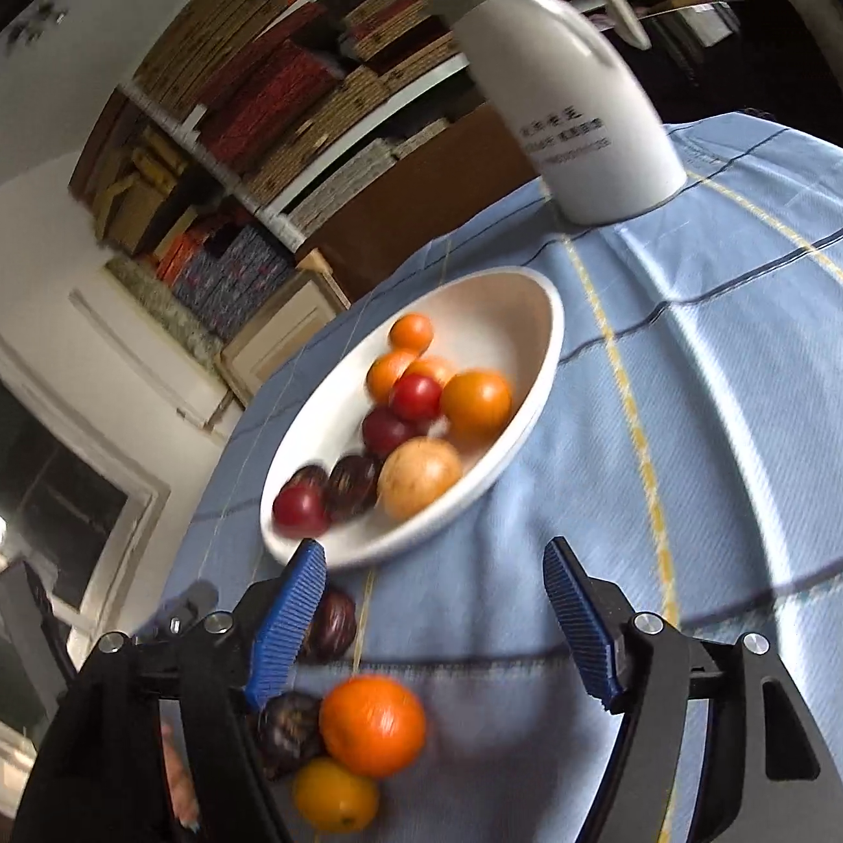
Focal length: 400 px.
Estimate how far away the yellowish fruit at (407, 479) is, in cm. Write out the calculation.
True span ≈ 4.5 cm
Endpoints: (380, 502), (451, 445)
Span in pixels = √((451 - 380)² + (502 - 445)²) = 91 px
Distance = focal length × true span / span in pixels = 400 × 4.5 / 91 = 19.8 cm
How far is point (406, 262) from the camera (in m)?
0.58
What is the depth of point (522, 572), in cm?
16.2
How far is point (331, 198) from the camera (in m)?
1.06
